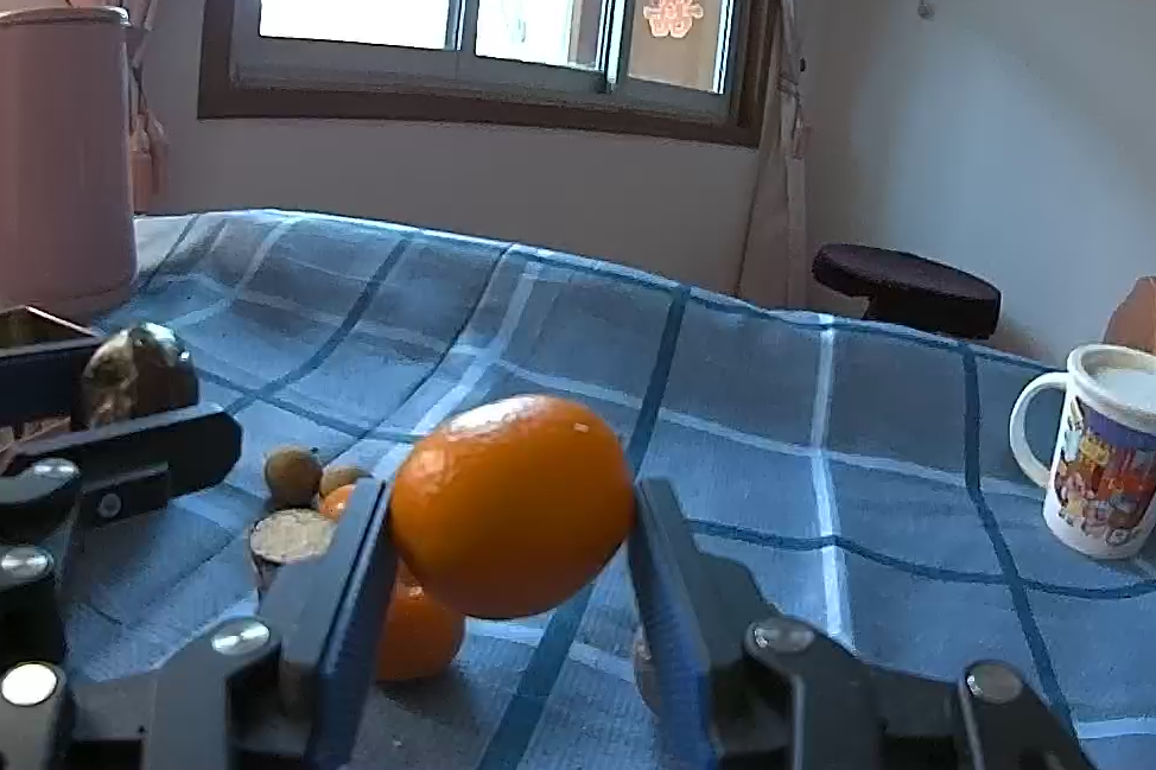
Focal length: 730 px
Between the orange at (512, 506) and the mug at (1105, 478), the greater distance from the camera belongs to the mug.
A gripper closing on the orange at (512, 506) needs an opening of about 3.7 cm.
